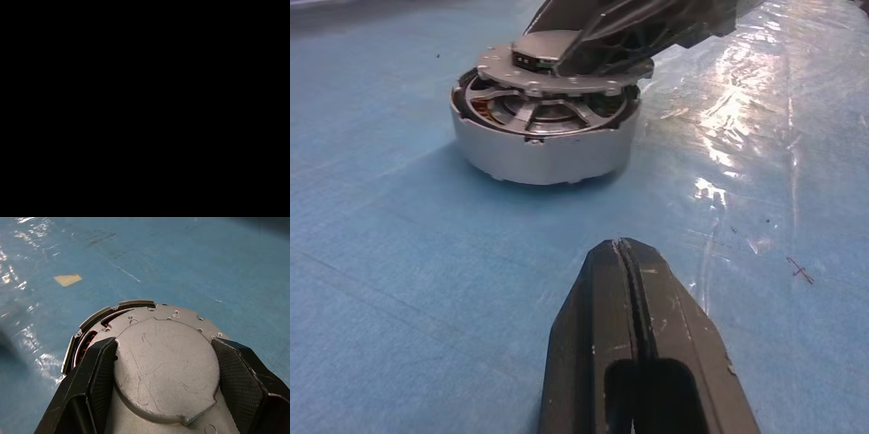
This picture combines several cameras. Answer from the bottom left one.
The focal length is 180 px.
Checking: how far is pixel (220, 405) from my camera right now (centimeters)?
8.1 cm
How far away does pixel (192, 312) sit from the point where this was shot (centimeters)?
11.7 cm
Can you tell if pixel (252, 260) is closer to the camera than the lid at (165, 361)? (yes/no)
no
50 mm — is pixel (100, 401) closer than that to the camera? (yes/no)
no
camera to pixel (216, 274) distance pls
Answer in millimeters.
211 mm
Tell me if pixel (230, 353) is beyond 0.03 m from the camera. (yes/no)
yes
